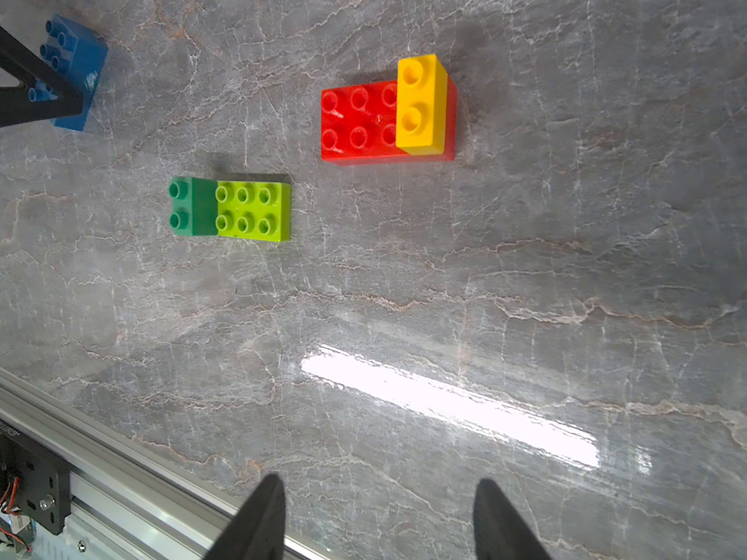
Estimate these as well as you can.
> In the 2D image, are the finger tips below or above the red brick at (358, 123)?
Below.
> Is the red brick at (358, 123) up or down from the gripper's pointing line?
up
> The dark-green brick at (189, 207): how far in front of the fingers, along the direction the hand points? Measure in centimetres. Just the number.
14.9
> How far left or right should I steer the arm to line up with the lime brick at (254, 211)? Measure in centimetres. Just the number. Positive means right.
-7.2
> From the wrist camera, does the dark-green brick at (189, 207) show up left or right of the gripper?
left
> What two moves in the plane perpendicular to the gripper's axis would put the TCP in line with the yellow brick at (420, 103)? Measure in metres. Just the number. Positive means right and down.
(+0.017, -0.081)
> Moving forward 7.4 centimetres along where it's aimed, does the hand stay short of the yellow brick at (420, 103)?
Yes.
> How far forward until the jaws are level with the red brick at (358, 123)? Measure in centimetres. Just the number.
13.1
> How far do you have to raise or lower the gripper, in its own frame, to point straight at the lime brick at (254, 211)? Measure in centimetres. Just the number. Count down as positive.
-2.5
